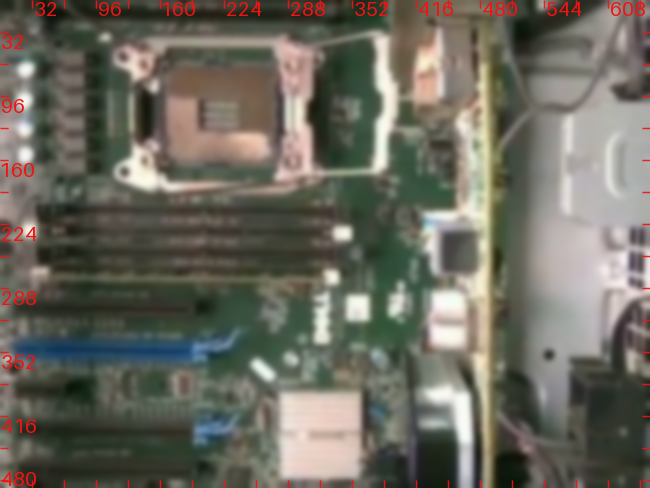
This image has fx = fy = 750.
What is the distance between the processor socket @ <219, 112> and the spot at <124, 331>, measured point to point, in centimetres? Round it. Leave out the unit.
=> 12
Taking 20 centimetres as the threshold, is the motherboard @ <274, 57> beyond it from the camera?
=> yes
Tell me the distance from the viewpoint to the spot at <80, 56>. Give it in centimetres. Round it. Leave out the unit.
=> 37
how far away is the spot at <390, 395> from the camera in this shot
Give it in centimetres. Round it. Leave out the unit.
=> 38
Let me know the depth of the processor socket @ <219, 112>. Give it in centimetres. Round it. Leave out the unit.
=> 37
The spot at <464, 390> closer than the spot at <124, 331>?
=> yes
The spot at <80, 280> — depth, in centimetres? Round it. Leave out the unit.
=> 38
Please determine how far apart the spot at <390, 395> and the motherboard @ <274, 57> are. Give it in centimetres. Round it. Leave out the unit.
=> 18
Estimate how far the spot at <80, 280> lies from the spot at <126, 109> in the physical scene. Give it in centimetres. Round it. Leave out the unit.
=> 9
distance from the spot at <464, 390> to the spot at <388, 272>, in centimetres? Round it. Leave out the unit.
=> 24
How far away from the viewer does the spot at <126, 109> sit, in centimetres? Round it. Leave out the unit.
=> 38
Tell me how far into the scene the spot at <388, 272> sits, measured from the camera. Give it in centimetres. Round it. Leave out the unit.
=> 37
